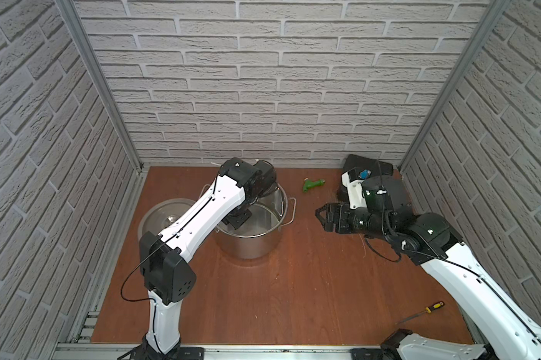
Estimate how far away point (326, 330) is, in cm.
81.5
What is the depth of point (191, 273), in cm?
51.2
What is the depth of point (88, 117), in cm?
90.4
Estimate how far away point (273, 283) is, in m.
0.90
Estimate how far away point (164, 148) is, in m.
1.20
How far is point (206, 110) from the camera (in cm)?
105.2
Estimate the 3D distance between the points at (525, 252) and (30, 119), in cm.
125.7
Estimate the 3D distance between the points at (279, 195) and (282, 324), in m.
0.39
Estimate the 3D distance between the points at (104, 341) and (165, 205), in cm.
48.3
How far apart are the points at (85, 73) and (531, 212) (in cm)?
131.4
